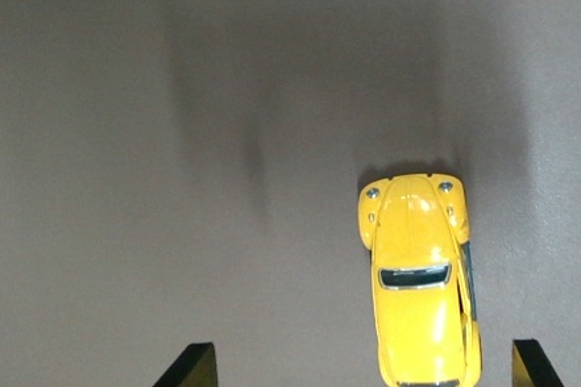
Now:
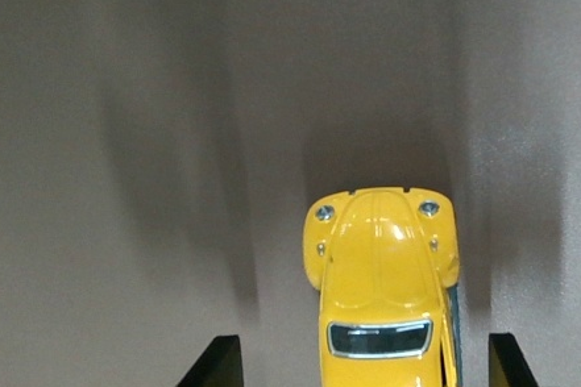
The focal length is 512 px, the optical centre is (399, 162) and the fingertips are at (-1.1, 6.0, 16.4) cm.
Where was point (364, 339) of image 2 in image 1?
[404, 277]
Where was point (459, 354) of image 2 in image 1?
[472, 294]
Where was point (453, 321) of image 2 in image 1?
[467, 270]
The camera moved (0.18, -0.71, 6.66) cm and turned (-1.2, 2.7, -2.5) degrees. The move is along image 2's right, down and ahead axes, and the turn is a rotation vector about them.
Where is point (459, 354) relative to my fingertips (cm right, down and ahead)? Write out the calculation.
In image 1: (472, 294)
Lens distortion: small
With the camera's turn undone = (472, 294) rotated by (1.2, -2.7, 2.5) degrees = (442, 284)
Shift in y = 284 - 354 = -70 px
Pixels from centre = 284 - 162 = 122 px
Depth = (focal length * move down - pixels from centre * move ahead) / shift = (512 * (-0.71) - 122 * 6.66) / (-70) = (-363.52 - 812.52) / (-70) = -1176.04 / (-70) = 16.8 cm
Right of the camera = (x - centre x) * depth / focal length = (459 - 399) * 16.8 / 512 = 2.0 cm
Down from the camera = (y - centre y) * depth / focal length = (354 - 162) * 16.8 / 512 = 6.3 cm
Offset = (right, down, depth) - fingertips = (2.0, 6.3, 16.8) - (-1.1, 6.0, 16.4) = (3.1, 0.3, 0.4) cm
Between the fingers? maybe
